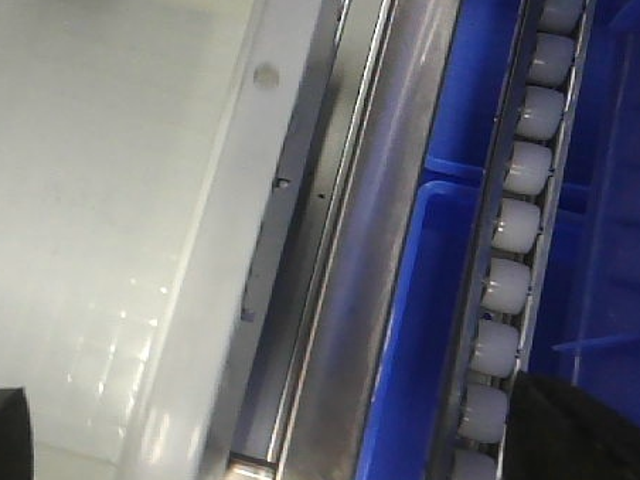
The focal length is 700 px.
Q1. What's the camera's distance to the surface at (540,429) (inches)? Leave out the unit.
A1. 4.1

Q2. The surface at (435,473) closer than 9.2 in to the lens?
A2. No

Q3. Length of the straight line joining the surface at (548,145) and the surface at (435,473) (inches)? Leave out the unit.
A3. 8.1

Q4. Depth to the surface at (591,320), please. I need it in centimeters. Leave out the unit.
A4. 33.3

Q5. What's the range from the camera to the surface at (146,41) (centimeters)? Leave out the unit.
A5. 40.8

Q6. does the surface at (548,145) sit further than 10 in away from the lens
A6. Yes

